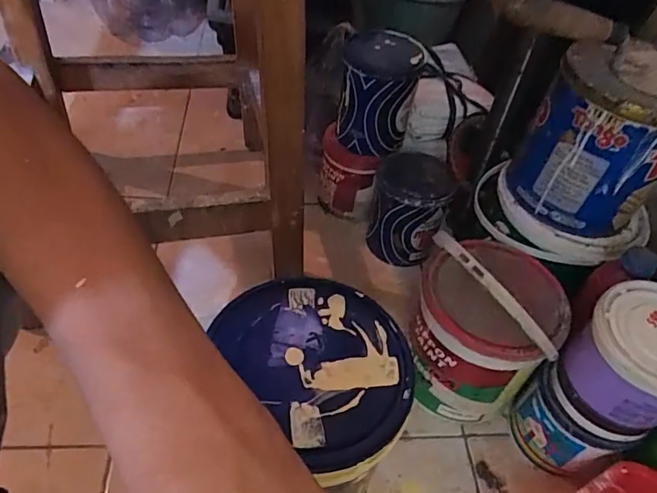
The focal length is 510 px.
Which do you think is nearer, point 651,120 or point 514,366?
point 651,120

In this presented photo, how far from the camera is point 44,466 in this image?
1.747 ft

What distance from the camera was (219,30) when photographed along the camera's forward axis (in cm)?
80.3

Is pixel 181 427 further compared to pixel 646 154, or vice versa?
pixel 646 154

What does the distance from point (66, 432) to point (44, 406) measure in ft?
0.14

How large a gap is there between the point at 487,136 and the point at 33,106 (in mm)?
604

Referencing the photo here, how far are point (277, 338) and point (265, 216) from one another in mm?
203

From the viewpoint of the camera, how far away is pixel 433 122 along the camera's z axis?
78.3 centimetres

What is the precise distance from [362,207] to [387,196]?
0.333 ft

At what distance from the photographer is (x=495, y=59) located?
3.084ft

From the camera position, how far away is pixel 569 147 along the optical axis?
505 mm

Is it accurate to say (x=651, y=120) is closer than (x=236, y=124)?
Yes

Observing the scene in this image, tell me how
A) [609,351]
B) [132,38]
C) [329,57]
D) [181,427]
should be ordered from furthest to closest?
[132,38] → [329,57] → [609,351] → [181,427]

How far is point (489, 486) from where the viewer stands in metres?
0.56

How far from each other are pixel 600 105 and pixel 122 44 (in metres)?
1.06

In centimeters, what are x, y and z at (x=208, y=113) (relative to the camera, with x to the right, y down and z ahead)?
(-22.5, -25.1, 95.6)

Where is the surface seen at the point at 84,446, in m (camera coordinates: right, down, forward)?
(-0.261, 0.214, 0.545)

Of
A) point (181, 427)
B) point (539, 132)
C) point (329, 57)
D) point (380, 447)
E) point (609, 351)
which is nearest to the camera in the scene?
point (181, 427)

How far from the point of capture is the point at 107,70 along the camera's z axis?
0.77 metres

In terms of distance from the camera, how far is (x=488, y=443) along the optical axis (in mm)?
591

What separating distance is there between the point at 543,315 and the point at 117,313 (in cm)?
44.5

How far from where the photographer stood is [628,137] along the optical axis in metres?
0.47

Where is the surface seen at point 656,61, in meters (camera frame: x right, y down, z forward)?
(0.325, -0.184, 0.505)
